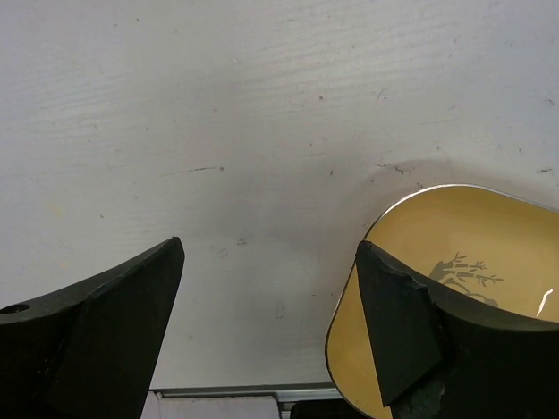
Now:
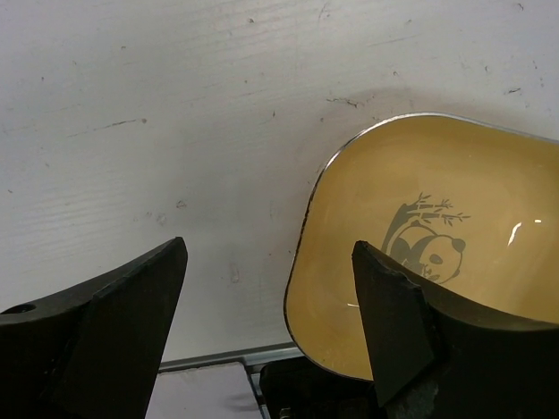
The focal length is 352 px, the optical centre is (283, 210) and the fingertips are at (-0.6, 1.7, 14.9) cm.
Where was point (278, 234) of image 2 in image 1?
[323, 277]
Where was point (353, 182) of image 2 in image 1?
[397, 238]
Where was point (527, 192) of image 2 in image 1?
[557, 261]
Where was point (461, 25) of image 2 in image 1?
[498, 113]
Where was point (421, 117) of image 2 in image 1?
[461, 187]
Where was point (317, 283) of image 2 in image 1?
[357, 329]
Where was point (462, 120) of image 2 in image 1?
[497, 192]
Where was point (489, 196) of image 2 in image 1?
[521, 261]
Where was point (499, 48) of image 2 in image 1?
[532, 134]
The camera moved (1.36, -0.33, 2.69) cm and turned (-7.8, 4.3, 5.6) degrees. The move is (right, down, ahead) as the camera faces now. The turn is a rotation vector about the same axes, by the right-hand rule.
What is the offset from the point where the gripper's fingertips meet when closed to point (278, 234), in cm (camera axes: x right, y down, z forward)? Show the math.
Same point in image 1: (323, 277)
Lens distortion: small
With the camera's turn undone = (323, 277) rotated by (7.8, -4.3, -5.6) degrees = (300, 225)
Shift in x = 300 − 278 = 22 px
Pixels from centre = 300 − 283 = 17 px
Depth = (focal length × move right − pixels from centre × move ahead) ÷ shift = (352 × 1.36 − 17 × 2.69) ÷ 22 = (478.72 − 45.73) ÷ 22 = 432.99 ÷ 22 = 19.7 cm
Right of the camera = (x − centre x) × depth ÷ focal length = (278 − 283) × 19.7 ÷ 352 = -0.3 cm
Down from the camera = (y − centre y) × depth ÷ focal length = (234 − 210) × 19.7 ÷ 352 = 1.3 cm
From the fingertips = (right, down, depth) − fingertips = (-0.3, 1.3, 19.7) − (-0.6, 1.7, 14.9) = (0.3, -0.4, 4.8) cm
Between the fingers? no
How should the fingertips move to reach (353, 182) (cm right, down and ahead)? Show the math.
Same point in image 1: (397, 238)
Lens distortion: small
With the camera's turn undone = (397, 238) rotated by (7.8, -4.3, -5.6) degrees = (368, 180)
Shift in x = 368 − 353 = 15 px
Pixels from centre = 368 − 283 = 85 px
Depth = (focal length × move right − pixels from centre × move ahead) ÷ shift = (352 × 1.36 − 85 × 2.69) ÷ 15 = (478.72 − 228.65) ÷ 15 = 250.07 ÷ 15 = 16.7 cm
Right of the camera = (x − centre x) × depth ÷ focal length = (353 − 283) × 16.7 ÷ 352 = 3.3 cm
Down from the camera = (y − centre y) × depth ÷ focal length = (182 − 210) × 16.7 ÷ 352 = -1.3 cm
From the fingertips = (right, down, depth) − fingertips = (3.3, -1.3, 16.7) − (-0.6, 1.7, 14.9) = (3.9, -3.0, 1.8) cm
Between the fingers? no
